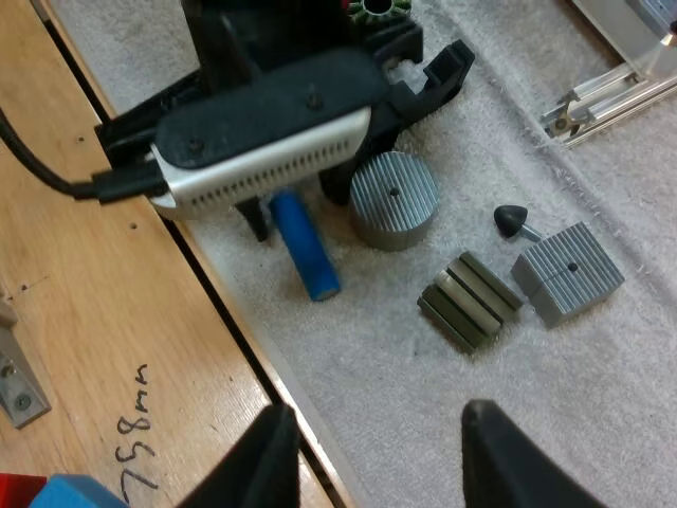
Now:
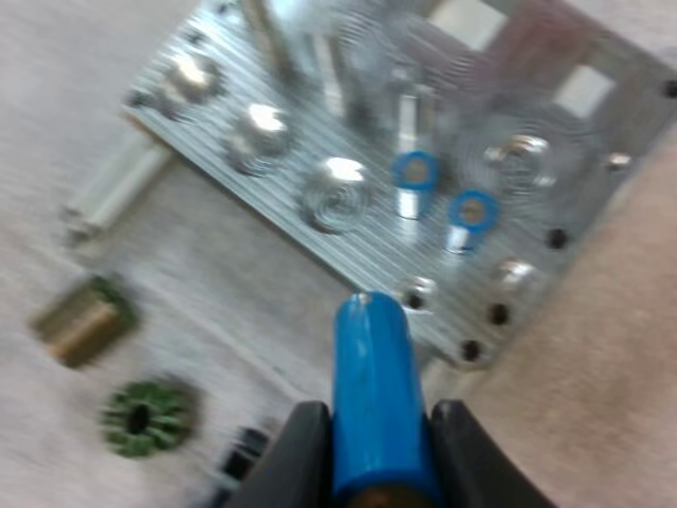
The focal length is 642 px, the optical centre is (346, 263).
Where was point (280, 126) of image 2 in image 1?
out of view
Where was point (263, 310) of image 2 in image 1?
[487, 0]
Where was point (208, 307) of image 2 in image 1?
out of view
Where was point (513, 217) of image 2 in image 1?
out of view
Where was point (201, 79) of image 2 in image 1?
out of view
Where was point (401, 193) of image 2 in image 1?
out of view
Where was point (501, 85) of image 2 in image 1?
out of view
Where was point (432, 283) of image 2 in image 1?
out of view
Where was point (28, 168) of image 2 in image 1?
out of view
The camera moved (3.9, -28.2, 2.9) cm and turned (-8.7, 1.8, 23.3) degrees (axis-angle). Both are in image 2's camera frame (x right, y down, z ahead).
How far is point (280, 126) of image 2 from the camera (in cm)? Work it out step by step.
In image 1: out of view, so can't triangulate
Depth: about 33.4 cm
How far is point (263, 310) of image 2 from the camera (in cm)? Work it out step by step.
In image 1: (487, 0)
Lens distortion: small
Corrected for the turn = (487, 0) rotated by (8.7, -1.8, -23.3) degrees = (332, -153)
Disparity in y = -153 - 310 = -463 px
Pixels from centre = -153 - 263 = -416 px
Depth = (focal length * move down - pixels from centre * move ahead) / disparity = (642 * (-28.2) - (-416) * 2.9) / (-463) = (-18104.4 - (-1206.4)) / (-463) = -16898 / (-463) = 36.5 cm
